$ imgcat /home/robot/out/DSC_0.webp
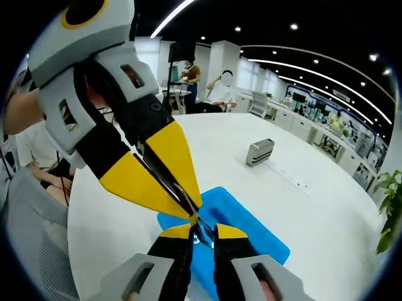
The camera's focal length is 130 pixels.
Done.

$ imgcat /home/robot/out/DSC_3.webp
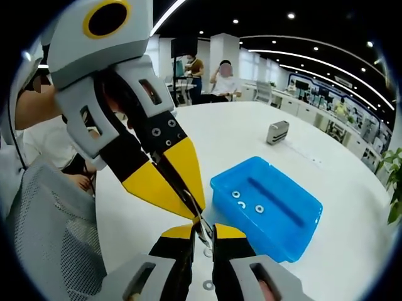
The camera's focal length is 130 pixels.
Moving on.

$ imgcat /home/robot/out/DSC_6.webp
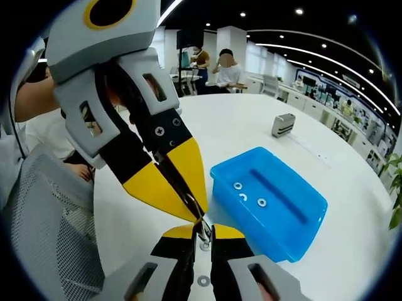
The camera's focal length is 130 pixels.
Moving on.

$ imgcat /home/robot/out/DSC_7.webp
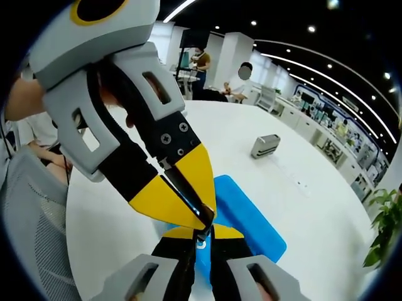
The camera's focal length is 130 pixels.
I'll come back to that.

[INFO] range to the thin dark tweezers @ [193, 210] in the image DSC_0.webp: 7.3 cm
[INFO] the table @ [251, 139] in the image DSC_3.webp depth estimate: 42.7 cm
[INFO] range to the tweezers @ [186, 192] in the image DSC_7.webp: 8.2 cm
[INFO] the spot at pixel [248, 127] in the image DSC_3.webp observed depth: 50.7 cm
